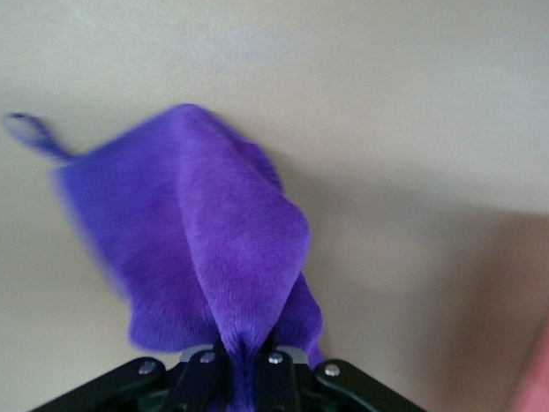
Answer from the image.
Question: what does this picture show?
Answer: a robot gripper is holding a purple cloth over a pale, plain surface.

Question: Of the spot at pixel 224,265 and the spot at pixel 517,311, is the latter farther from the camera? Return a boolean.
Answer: true

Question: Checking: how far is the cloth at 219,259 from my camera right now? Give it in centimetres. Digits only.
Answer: 13.9

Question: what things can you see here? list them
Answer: a purple cloth with a loop, a black gripper, a pale surface and a bit of something pinkish-red at the right edge.

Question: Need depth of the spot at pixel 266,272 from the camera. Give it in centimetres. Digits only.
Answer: 13.7

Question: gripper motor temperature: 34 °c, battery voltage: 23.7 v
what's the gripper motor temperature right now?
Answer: the gripper motor is at 34 °c.

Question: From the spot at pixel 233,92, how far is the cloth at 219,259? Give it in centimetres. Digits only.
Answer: 10.0

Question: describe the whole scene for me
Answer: a black gripper with metal screws is pinching a purple cloth that has a small loop at one corner. behind it is a plain cream-coloured surface with soft shadows, and something pinkish-red pokes in at the lower right. the picture is a little blurry.

